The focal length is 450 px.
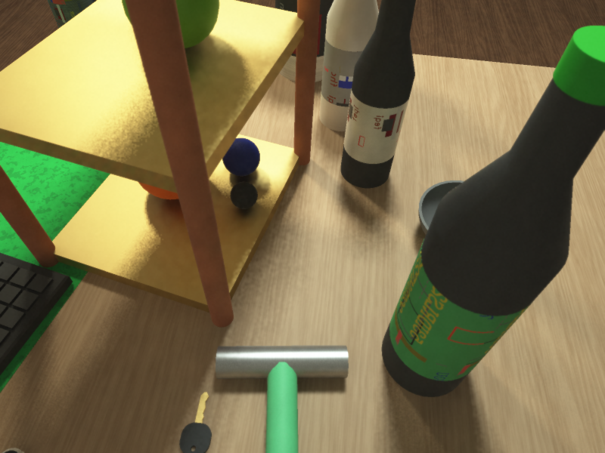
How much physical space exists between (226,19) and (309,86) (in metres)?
0.106

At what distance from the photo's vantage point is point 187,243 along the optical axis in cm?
45.9

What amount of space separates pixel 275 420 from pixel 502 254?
8.48 inches

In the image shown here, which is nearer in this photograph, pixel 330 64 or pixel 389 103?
pixel 389 103

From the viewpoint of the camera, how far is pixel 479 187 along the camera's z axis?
23.9cm

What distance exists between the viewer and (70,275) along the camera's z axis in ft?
1.471

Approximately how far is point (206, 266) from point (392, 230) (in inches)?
9.27

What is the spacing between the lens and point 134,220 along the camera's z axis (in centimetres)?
47.6

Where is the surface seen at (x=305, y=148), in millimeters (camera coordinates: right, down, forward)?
(3, -93, 535)

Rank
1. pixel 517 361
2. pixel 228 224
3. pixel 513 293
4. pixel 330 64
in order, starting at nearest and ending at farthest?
pixel 513 293
pixel 517 361
pixel 228 224
pixel 330 64

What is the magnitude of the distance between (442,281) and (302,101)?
0.924 feet

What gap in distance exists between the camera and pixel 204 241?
0.314 metres

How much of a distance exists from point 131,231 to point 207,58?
0.199 meters

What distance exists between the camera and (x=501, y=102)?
2.136 ft

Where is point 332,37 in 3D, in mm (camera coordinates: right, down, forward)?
(34, -213, 508)

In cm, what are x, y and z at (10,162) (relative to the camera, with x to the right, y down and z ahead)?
(-35.0, -7.7, 54.2)

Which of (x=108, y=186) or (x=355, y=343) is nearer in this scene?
(x=355, y=343)

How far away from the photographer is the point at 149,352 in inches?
15.85

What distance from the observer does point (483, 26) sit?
2037 millimetres

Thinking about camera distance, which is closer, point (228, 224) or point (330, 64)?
point (228, 224)

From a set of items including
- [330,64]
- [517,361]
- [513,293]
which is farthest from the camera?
[330,64]

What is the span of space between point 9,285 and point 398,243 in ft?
1.257

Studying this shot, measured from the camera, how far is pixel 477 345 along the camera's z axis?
0.994 feet
